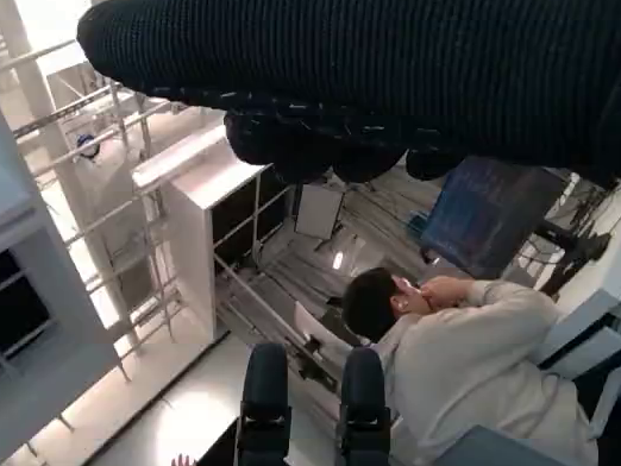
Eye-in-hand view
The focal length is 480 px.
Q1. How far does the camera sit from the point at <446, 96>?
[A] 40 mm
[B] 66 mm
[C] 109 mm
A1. [B] 66 mm

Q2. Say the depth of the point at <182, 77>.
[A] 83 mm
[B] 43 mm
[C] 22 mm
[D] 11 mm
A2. [A] 83 mm

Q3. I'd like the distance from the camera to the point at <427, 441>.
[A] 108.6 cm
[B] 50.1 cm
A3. [A] 108.6 cm

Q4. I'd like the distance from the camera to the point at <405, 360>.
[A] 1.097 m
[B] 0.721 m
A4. [A] 1.097 m

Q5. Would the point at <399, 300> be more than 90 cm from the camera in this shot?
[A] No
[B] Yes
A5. [B] Yes

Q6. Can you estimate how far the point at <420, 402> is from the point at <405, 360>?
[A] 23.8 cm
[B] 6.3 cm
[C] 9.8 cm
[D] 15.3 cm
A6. [C] 9.8 cm

